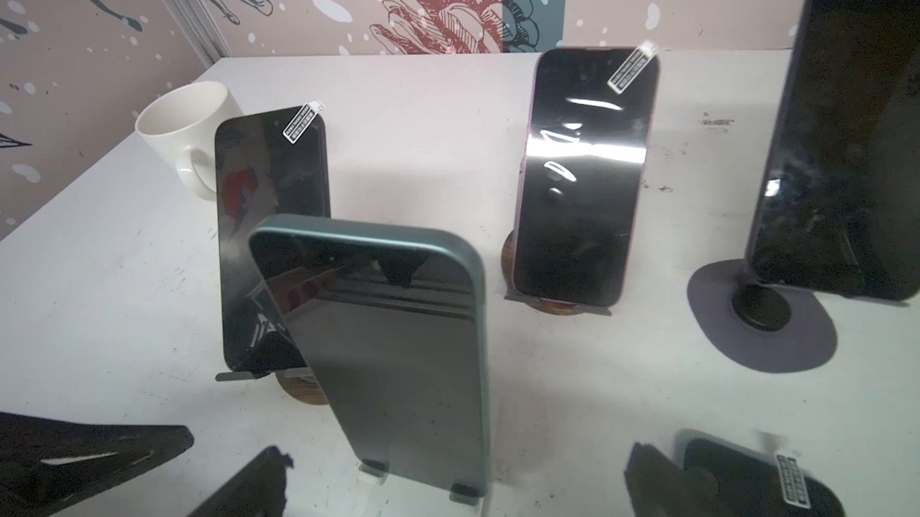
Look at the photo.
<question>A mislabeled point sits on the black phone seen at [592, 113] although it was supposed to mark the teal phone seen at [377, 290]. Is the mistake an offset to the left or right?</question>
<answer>right</answer>
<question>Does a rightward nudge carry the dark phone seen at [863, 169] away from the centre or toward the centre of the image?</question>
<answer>away from the centre</answer>
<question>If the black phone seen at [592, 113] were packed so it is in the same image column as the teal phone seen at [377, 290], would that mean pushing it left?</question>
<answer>yes</answer>
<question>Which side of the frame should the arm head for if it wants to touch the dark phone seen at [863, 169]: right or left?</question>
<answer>right</answer>
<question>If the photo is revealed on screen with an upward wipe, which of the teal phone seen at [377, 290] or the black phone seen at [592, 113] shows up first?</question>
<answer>the teal phone</answer>
